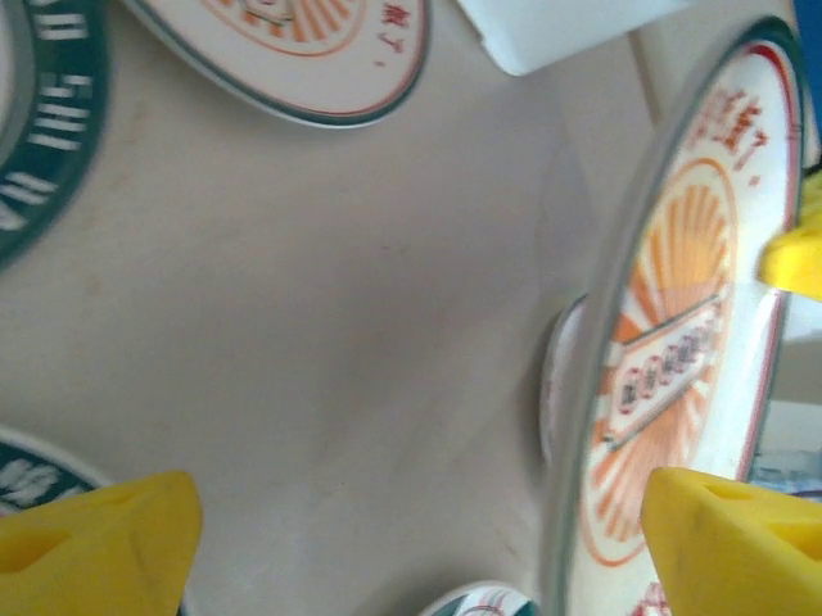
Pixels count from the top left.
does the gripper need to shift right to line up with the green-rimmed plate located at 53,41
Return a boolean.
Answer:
false
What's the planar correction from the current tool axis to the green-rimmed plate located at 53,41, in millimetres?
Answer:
left by 109 millimetres, then up by 79 millimetres
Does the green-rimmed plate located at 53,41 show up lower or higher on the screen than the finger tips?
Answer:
higher
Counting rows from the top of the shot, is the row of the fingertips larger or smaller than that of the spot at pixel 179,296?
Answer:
larger
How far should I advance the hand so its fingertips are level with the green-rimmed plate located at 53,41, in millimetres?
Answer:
99 millimetres
